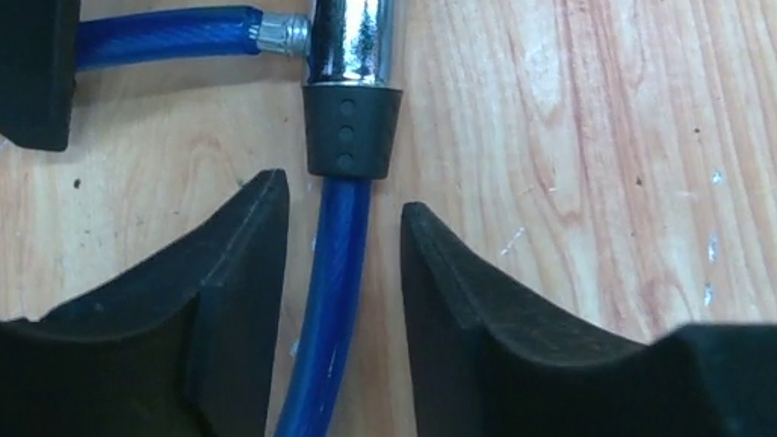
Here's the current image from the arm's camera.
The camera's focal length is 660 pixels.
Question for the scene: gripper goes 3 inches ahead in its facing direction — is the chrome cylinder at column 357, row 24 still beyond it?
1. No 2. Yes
1
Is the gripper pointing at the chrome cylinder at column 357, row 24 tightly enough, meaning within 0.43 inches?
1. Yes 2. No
2
